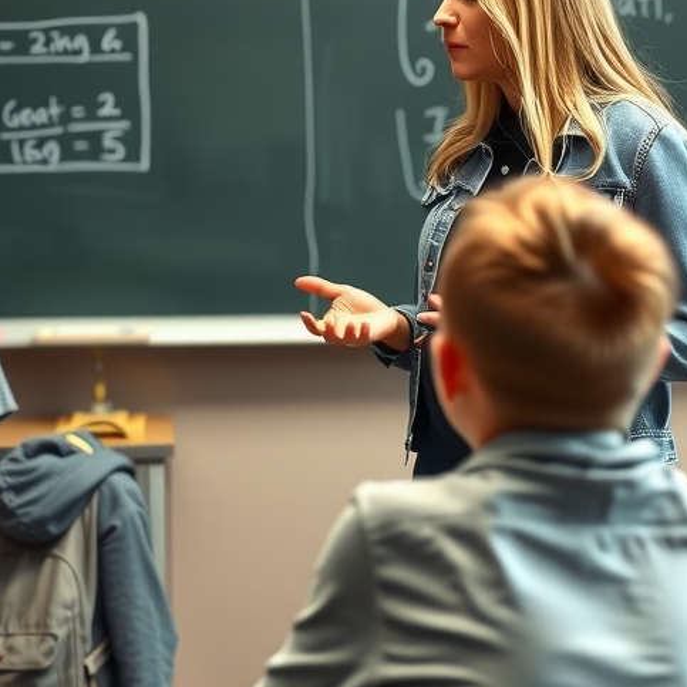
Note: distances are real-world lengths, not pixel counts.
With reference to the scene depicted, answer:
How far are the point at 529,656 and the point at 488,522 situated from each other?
11 centimetres

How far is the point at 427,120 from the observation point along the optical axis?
3.30m

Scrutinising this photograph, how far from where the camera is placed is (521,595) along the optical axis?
4.07 ft

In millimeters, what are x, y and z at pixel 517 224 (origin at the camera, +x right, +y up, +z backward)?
(139, 96, -1302)

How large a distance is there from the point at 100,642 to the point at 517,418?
167cm

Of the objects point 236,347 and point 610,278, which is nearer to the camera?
point 610,278

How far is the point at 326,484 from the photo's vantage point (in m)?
3.35

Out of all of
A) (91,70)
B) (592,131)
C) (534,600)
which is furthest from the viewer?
(91,70)

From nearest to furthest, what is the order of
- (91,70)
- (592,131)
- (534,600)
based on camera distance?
(534,600)
(592,131)
(91,70)

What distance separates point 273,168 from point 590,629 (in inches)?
84.6

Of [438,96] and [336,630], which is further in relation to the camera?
[438,96]

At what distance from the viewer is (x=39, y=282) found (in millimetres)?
3253

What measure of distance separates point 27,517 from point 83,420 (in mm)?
400

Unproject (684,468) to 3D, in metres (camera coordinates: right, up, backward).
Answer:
(0.71, -0.26, -3.41)

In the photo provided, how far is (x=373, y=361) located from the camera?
10.9 feet

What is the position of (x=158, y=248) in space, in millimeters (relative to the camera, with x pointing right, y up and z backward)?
(-378, 195, -3278)

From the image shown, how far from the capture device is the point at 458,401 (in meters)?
1.36

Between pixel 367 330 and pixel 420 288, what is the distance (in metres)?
0.26

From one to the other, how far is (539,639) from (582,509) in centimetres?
11

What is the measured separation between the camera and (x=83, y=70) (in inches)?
127

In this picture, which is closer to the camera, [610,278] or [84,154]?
[610,278]

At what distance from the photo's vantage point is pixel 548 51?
2285mm

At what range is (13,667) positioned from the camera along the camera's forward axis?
8.98ft
